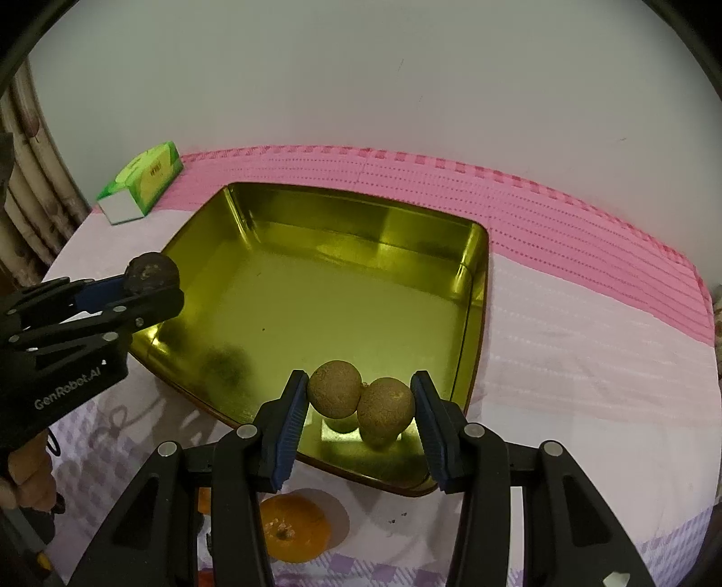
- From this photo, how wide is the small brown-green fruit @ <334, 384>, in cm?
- approx. 2.2 cm
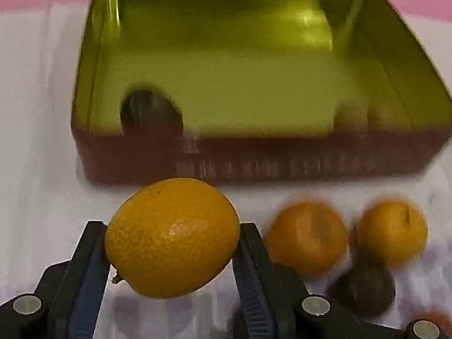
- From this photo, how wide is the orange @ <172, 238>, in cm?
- approx. 3.9 cm
